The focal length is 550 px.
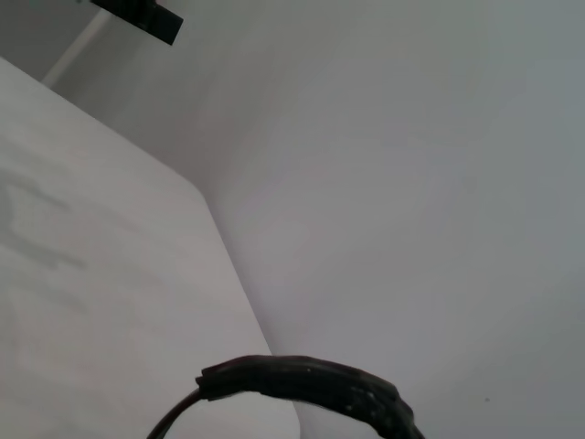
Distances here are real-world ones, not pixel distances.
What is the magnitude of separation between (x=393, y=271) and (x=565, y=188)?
6.46 inches

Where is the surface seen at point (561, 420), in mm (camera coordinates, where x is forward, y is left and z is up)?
(398, -188, -142)

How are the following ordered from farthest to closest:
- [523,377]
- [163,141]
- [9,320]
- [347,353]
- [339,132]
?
[163,141] → [339,132] → [347,353] → [523,377] → [9,320]

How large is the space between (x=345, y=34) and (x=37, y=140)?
40.1 centimetres

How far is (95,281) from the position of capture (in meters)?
0.41

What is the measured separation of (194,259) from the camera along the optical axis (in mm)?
574

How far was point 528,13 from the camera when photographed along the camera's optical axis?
1.843 feet

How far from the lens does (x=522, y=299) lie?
0.45 m

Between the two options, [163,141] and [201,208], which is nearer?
[201,208]

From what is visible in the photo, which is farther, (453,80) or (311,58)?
(311,58)

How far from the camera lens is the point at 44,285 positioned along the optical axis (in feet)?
1.19

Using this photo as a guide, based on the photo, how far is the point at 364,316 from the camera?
52.8 centimetres

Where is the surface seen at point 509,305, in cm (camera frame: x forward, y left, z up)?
(45.3, -17.1, -6.9)

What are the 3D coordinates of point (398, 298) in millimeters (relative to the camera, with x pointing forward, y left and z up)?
(514, -93, -72)

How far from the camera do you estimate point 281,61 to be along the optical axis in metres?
0.77

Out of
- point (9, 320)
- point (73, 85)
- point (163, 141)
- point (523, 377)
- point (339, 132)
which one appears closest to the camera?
point (9, 320)

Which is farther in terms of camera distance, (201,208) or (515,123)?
(201,208)

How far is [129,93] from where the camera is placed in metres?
1.01

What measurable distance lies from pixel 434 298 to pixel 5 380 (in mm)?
342

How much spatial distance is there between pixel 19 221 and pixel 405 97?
406mm

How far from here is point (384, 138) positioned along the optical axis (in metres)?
0.60

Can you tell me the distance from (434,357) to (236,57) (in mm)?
564

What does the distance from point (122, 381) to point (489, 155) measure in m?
0.37
